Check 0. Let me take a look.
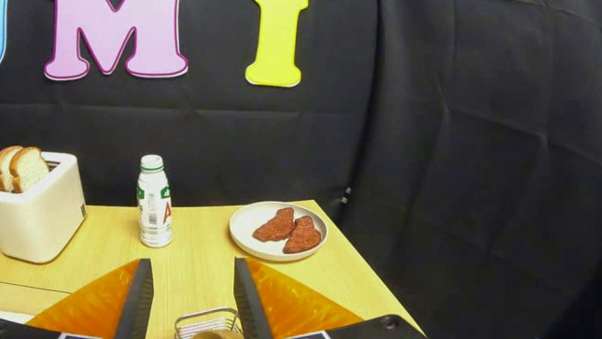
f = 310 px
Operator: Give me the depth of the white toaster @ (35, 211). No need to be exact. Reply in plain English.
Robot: The white toaster @ (35, 211) has a depth from the camera of 33cm.
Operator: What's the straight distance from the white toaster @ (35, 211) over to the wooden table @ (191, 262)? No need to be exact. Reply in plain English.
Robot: The white toaster @ (35, 211) and the wooden table @ (191, 262) sit about 29cm from each other.
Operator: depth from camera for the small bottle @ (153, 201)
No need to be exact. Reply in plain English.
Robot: The distance from the camera to the small bottle @ (153, 201) comes out to 46cm.
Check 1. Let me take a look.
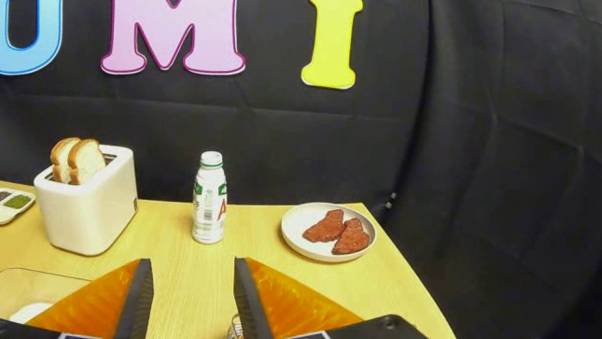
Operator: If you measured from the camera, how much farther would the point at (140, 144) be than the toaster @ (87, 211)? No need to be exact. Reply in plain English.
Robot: Behind the toaster @ (87, 211), at a greater camera distance, sits the point at (140, 144), by 28cm.
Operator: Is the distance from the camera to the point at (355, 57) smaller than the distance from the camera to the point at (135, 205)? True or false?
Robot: False
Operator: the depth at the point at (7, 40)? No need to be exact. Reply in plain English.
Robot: The distance between the lens and the point at (7, 40) is 41cm.
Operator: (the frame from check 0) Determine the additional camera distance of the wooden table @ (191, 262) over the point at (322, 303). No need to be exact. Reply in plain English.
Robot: The front-to-back separation from the point at (322, 303) back to the wooden table @ (191, 262) is 38cm.
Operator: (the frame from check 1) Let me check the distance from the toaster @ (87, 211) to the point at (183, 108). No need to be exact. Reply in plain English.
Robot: A straight line from the toaster @ (87, 211) to the point at (183, 108) would be 39cm long.
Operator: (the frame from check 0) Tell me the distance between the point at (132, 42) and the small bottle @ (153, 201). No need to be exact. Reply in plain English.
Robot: The distance separating the point at (132, 42) and the small bottle @ (153, 201) is roughly 43cm.
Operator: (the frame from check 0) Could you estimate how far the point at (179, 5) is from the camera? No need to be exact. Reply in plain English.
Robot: The depth of the point at (179, 5) is 57cm.
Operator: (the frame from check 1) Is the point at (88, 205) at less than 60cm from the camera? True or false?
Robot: True
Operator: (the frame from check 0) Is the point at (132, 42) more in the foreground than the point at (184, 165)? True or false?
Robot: True
